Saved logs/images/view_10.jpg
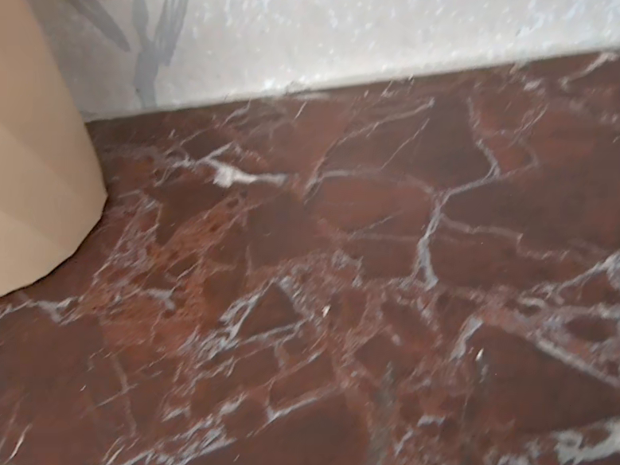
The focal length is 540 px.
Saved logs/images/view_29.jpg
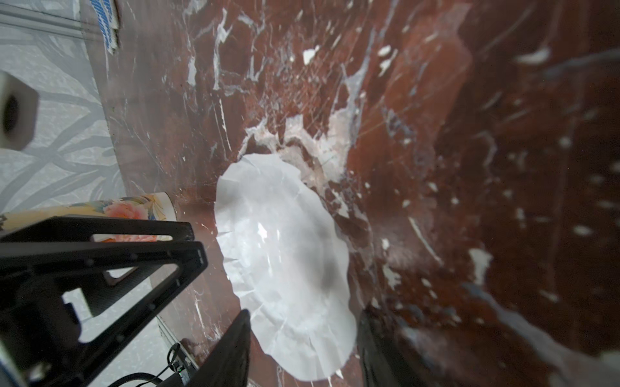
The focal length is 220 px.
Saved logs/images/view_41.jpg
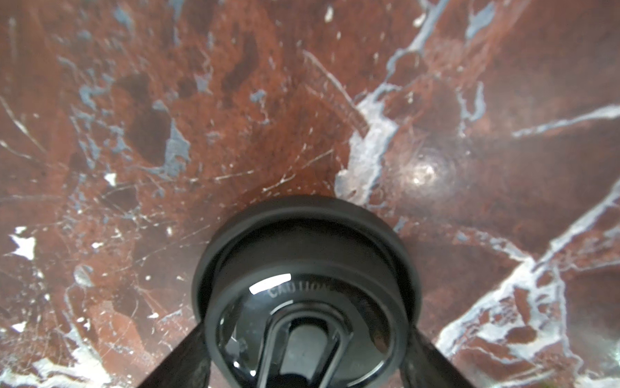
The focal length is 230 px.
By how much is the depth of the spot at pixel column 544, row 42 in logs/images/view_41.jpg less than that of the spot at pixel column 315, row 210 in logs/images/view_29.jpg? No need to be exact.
36 mm

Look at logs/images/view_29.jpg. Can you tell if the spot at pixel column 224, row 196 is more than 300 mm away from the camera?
no

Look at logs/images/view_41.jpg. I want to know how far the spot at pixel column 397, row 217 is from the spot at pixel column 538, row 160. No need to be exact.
46 mm

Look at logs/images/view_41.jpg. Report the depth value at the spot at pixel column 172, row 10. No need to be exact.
61 mm

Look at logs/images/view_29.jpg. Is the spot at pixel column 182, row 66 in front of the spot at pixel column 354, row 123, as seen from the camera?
no

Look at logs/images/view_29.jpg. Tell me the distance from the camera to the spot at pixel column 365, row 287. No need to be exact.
92 mm

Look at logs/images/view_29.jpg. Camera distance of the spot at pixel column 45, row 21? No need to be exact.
514 mm

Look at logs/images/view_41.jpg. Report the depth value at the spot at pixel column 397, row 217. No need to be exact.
85 mm

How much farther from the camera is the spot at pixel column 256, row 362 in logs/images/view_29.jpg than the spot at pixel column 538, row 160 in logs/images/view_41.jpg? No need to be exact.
108 mm

